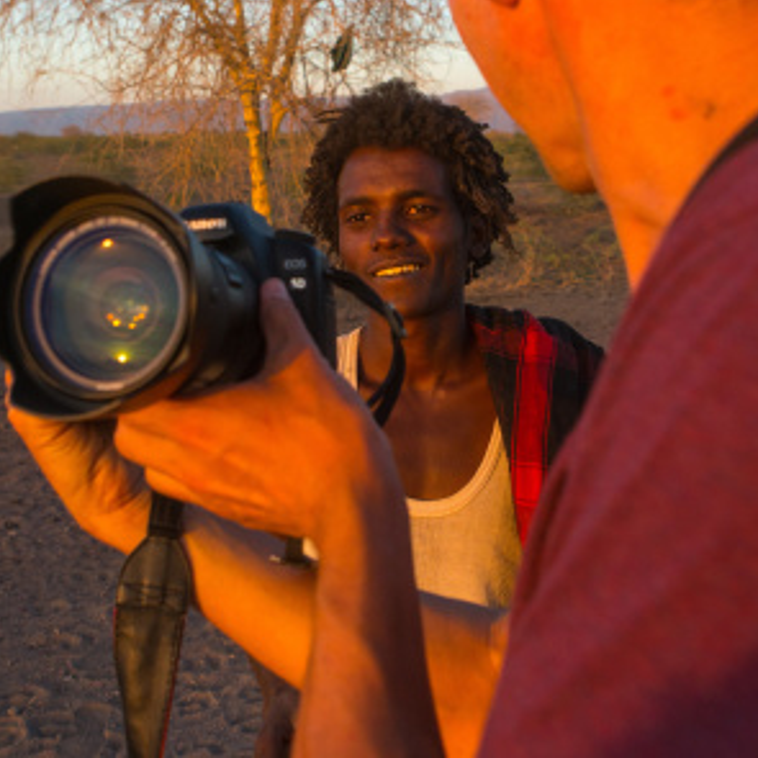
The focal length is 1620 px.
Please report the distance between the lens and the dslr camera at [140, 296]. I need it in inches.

approximately 29.5 in

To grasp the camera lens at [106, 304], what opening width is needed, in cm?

approximately 8.5 cm

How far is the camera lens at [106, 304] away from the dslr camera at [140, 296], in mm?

approximately 18 mm

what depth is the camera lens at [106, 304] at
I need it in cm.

approximately 75.5 cm

